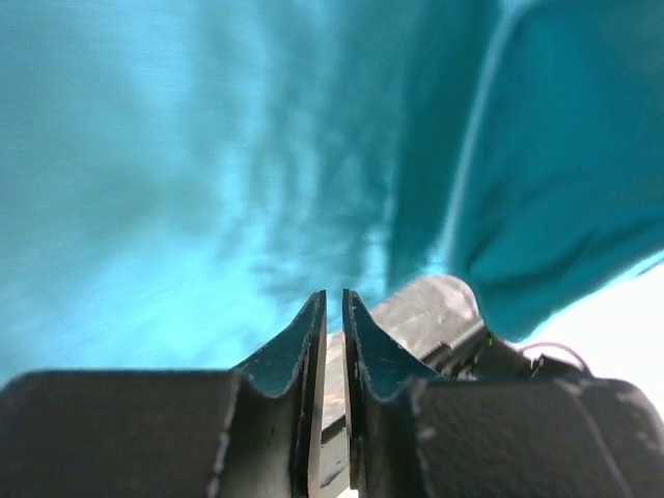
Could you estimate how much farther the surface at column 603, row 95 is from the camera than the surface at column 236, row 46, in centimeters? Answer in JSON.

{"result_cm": 7.0}

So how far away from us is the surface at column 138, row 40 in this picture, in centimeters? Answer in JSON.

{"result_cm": 12.3}

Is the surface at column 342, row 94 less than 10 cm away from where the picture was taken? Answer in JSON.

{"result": false}

